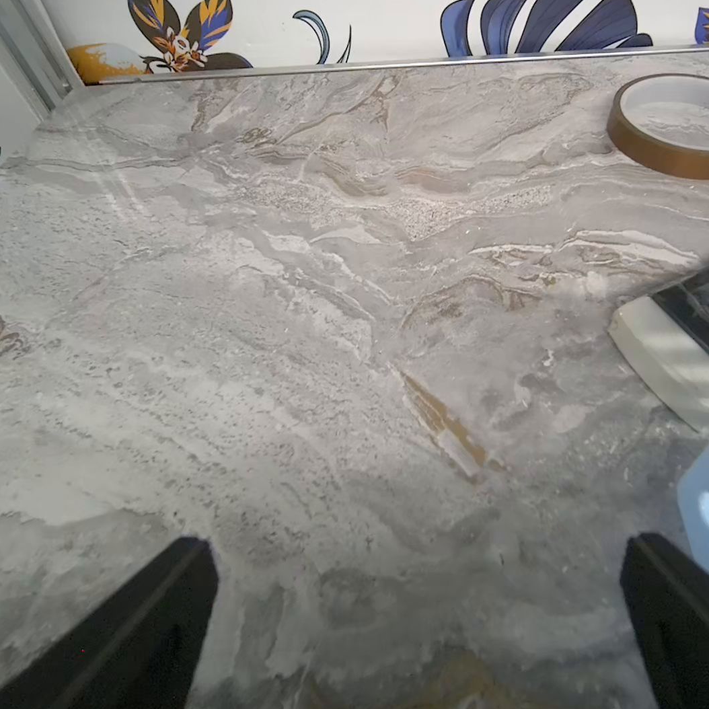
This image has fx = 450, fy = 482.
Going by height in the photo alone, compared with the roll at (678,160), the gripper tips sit lower.
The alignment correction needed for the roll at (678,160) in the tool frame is 15.0 cm to the right and 4.4 cm up.
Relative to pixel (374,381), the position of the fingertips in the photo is lower.
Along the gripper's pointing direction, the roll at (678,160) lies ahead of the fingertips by 21.0 cm.
